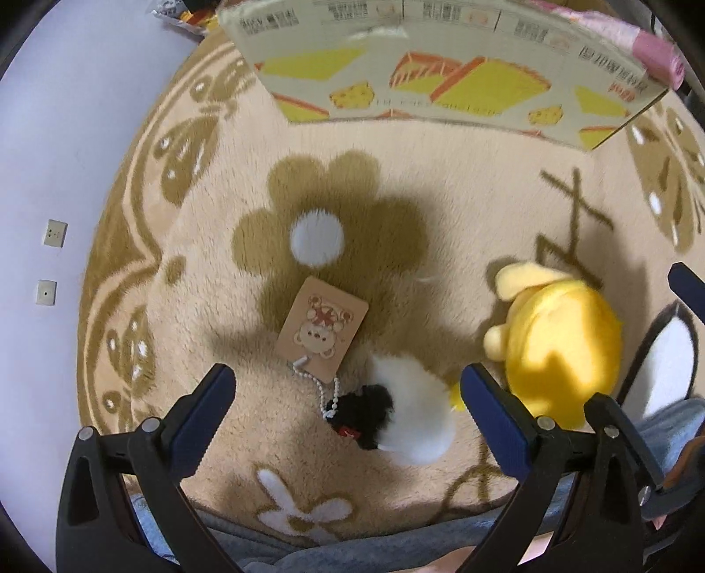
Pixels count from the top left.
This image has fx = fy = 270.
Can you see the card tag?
Yes
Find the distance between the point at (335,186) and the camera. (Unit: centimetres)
16.1 centimetres
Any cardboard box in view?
Yes
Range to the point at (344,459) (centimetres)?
14.7 centimetres
